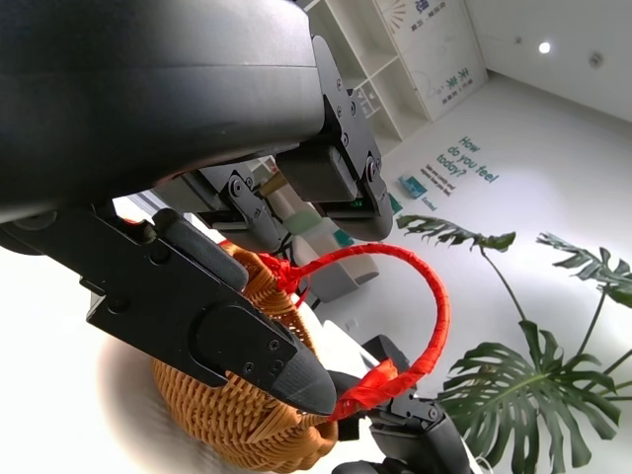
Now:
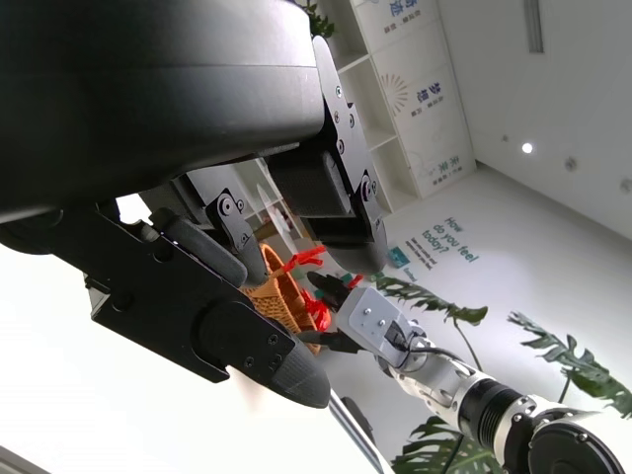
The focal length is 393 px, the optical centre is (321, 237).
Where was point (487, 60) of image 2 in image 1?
out of view
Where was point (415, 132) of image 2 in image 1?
[417, 49]
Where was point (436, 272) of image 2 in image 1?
[456, 197]
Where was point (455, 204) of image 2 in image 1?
[469, 122]
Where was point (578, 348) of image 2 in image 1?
[612, 259]
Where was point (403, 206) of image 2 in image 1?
[413, 133]
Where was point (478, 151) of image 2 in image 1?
[489, 59]
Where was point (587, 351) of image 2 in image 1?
[621, 261]
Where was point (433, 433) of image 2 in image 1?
[471, 367]
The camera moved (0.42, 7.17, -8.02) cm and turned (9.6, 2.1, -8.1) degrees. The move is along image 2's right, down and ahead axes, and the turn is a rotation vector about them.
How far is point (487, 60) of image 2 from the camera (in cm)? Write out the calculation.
In image 1: out of view, so can't triangulate
Depth: about 337.6 cm
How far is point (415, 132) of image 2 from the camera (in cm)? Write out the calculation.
In image 1: (417, 49)
Lens distortion: small
With the camera's turn undone = (417, 49) rotated by (-9.6, -2.1, 8.1) degrees = (416, 139)
Parallax in y = 139 - 132 = 7 px, too small to triangulate
Depth: about 420.3 cm
